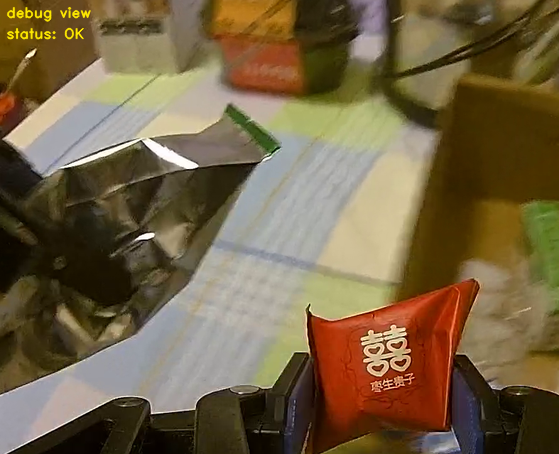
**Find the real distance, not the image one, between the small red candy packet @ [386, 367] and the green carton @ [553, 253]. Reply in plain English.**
The distance from the small red candy packet @ [386, 367] to the green carton @ [553, 253] is 28.4 cm.

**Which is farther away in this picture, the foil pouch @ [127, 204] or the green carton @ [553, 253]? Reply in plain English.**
Of the two, the foil pouch @ [127, 204] and the green carton @ [553, 253], the farther is the green carton.

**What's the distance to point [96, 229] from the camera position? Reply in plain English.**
The depth of point [96, 229] is 19.7 cm.

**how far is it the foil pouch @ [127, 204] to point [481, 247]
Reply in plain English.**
The foil pouch @ [127, 204] and point [481, 247] sit about 34.2 cm from each other.

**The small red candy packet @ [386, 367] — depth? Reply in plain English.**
The distance from the camera to the small red candy packet @ [386, 367] comes out to 13.1 cm.

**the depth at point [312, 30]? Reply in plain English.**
From where the picture was taken, point [312, 30] is about 56.9 cm away.

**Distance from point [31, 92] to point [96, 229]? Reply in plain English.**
The 3D distance between point [96, 229] and point [31, 92] comes to 134.0 cm.

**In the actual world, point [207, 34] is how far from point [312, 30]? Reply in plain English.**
The distance of point [207, 34] from point [312, 30] is about 13.8 cm.

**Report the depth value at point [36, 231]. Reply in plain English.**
Seen from the camera, point [36, 231] lies at a depth of 16.3 cm.

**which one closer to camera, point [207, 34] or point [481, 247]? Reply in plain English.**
Of point [207, 34] and point [481, 247], the lower depth value goes to point [481, 247].

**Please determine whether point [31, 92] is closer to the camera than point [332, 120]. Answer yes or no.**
No.

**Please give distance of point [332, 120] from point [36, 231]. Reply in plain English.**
As the crow flies, point [332, 120] to point [36, 231] is 48.7 cm.

